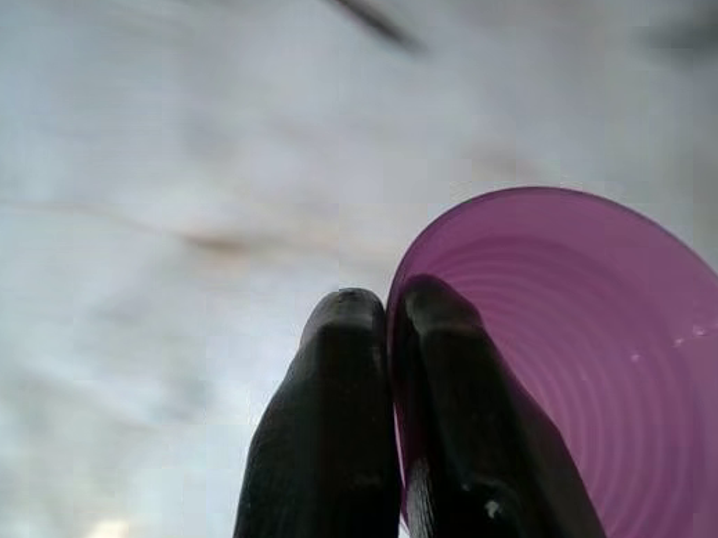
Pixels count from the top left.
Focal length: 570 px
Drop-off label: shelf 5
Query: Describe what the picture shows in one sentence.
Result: A close-up view shows a dark two-fingered gripper holding a ridged purple cup by its edge, with an out-of-focus whitish surface behind it.
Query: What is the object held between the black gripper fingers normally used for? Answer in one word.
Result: Drinking
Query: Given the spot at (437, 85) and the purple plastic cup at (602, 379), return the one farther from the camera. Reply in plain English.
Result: The spot at (437, 85).
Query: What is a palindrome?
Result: A palindrome is a word or phrase that reads the same forwards and backwards.
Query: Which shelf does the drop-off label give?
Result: Shelf 5
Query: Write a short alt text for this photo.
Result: Two black gripper fingers pinch the rim of a purple cup above a blurry pale surface.
